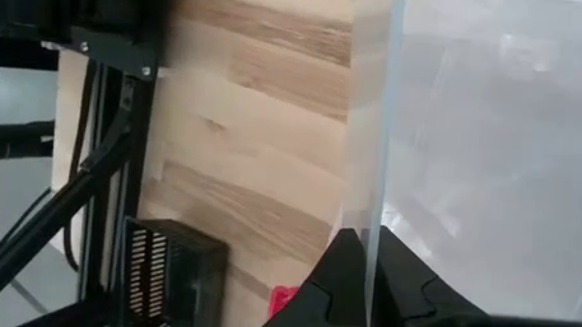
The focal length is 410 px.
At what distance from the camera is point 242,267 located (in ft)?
1.395

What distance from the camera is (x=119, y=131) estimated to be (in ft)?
1.494

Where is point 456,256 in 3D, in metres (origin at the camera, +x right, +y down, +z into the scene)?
(0.121, 0.068, 0.292)

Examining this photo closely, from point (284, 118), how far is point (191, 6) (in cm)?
15.6

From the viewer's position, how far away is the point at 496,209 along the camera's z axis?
273 millimetres

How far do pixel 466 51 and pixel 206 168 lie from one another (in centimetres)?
27.5

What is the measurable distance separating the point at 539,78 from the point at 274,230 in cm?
25.3

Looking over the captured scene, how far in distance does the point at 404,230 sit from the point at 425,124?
8.3 cm

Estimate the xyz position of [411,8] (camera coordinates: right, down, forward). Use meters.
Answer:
(0.087, -0.111, 0.293)

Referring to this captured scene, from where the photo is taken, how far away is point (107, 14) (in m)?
0.390

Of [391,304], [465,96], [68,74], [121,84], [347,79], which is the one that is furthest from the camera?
[68,74]

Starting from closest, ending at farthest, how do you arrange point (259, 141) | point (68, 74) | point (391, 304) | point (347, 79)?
point (391, 304) → point (347, 79) → point (259, 141) → point (68, 74)

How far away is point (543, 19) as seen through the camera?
0.247 metres

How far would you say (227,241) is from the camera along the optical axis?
17.05 inches

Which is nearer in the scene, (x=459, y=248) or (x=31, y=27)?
(x=459, y=248)

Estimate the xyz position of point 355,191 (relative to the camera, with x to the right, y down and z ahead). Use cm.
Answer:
(5.4, 2.4, 34.1)

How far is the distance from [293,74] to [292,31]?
0.119 feet

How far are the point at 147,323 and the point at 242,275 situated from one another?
153mm

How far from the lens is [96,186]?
0.447m

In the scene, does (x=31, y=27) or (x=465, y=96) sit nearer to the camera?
(x=465, y=96)

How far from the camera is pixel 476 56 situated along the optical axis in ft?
0.885

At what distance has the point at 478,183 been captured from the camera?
0.909ft
